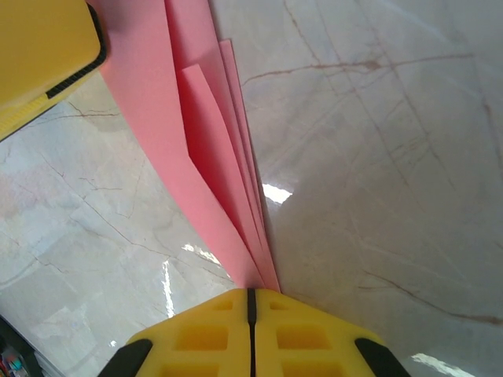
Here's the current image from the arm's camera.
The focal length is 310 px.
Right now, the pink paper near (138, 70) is seventy-five millimetres from the gripper tips.
